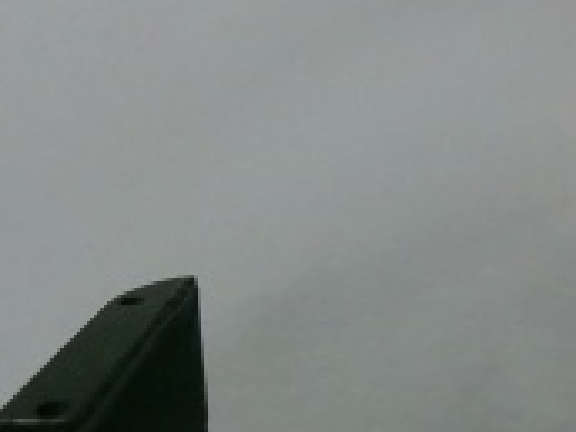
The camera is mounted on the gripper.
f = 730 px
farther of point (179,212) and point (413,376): Point (179,212).
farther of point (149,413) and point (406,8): Point (406,8).
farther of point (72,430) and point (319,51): Point (319,51).
